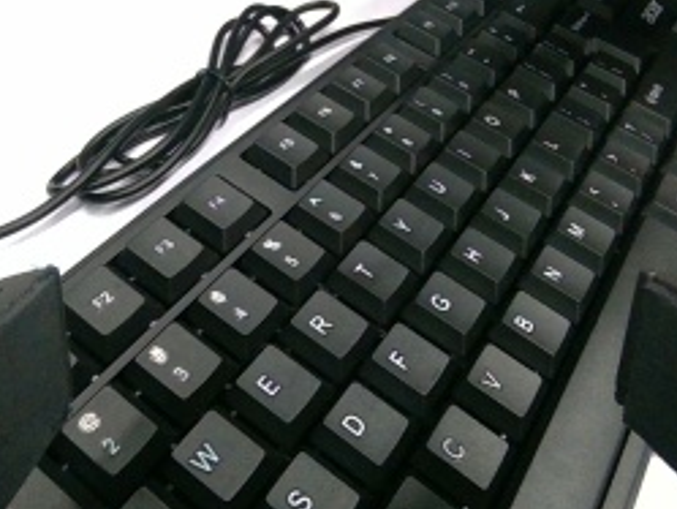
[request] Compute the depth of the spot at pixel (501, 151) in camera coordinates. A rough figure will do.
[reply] 183 millimeters
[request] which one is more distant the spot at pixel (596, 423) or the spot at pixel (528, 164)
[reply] the spot at pixel (528, 164)
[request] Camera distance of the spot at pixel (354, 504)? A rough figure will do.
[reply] 112 millimeters
